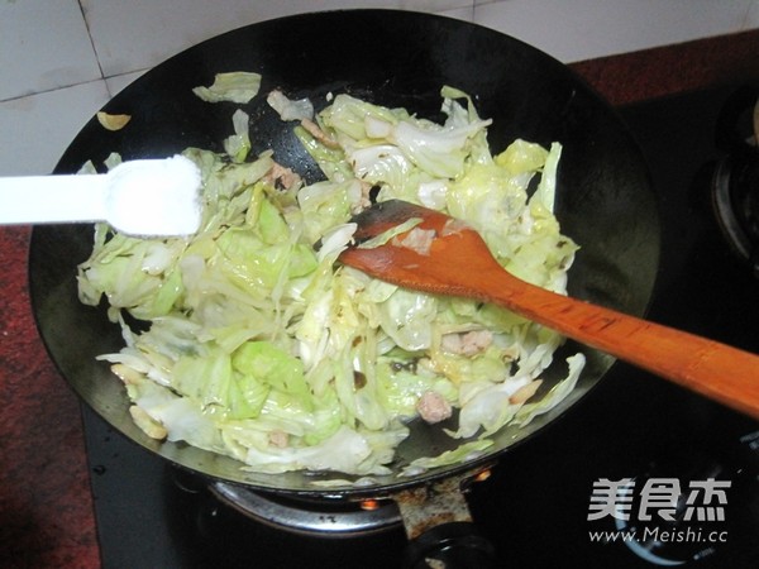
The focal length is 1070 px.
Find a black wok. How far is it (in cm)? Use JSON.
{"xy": [373, 76], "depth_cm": 62.9}
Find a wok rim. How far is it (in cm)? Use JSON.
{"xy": [308, 489], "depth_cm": 47.2}
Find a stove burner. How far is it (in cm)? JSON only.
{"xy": [310, 512], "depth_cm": 53.4}
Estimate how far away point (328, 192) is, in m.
0.620
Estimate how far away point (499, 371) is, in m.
0.573
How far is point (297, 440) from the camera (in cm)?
54.5
